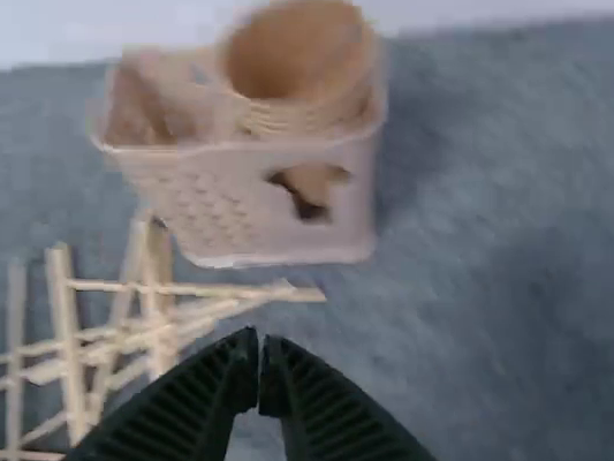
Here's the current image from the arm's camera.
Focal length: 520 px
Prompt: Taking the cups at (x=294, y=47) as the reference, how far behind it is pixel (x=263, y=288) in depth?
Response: 3 inches.

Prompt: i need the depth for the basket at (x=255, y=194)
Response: 12 inches.

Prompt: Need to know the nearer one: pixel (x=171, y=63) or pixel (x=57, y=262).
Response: Pixel (x=171, y=63).

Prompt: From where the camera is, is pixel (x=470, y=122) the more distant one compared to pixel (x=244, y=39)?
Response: Yes.

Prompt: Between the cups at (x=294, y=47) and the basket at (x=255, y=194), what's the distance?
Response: 3 inches.

